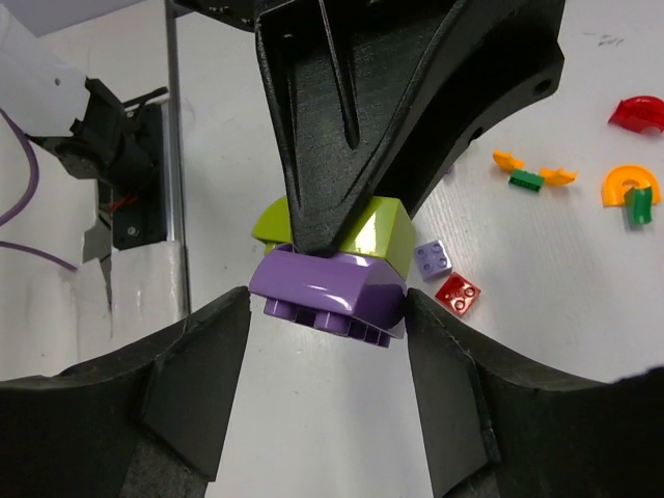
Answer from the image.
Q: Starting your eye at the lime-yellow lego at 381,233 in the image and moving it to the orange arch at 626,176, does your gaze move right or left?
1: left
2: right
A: 2
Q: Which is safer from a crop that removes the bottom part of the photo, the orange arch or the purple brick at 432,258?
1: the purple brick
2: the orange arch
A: 2
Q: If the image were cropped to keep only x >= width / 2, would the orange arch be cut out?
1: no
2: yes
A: 1
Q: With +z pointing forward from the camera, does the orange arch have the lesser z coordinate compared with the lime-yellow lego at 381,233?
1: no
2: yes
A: 1
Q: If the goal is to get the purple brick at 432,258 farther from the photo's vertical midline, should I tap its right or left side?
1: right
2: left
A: 2
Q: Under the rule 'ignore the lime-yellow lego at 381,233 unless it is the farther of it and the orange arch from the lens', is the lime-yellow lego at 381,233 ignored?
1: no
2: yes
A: 2
